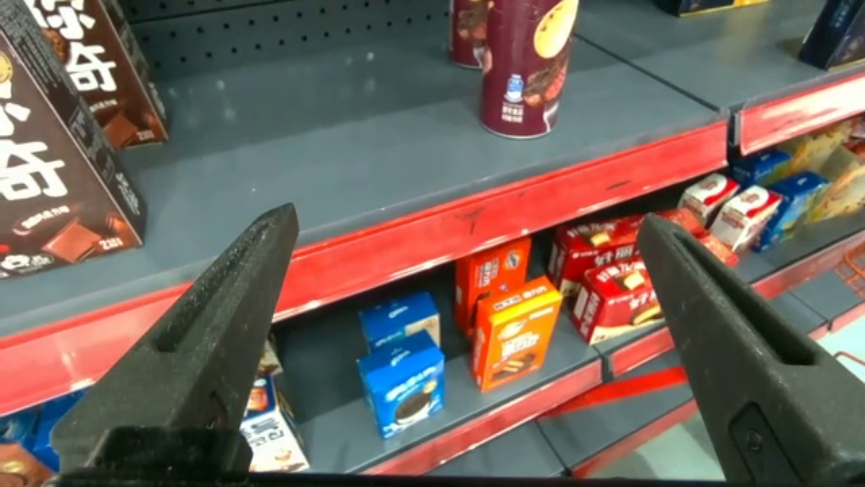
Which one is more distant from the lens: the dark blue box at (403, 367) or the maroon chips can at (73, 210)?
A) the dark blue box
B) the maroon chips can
A
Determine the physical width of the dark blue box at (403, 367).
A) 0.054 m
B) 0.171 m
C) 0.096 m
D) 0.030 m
C
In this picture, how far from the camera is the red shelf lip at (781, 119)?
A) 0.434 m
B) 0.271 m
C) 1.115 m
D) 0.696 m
A
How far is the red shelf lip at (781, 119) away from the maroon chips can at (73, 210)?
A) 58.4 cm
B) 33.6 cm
A
